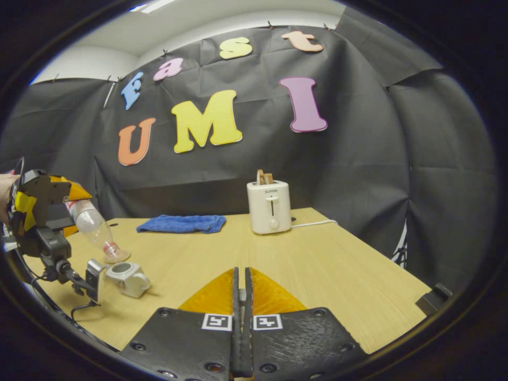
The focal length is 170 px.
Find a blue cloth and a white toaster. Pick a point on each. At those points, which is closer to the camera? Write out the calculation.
Blue cloth: pixel (181, 223), depth ≈ 64.7 cm
White toaster: pixel (269, 206), depth ≈ 49.6 cm
Compare the depths: 49.6 < 64.7
Answer: white toaster
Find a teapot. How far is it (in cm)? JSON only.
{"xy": [128, 278], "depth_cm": 19.2}
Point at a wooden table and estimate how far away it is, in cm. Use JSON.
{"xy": [327, 275], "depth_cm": 24.9}
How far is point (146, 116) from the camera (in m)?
0.83
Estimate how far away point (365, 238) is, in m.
0.60
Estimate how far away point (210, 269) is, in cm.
32.8
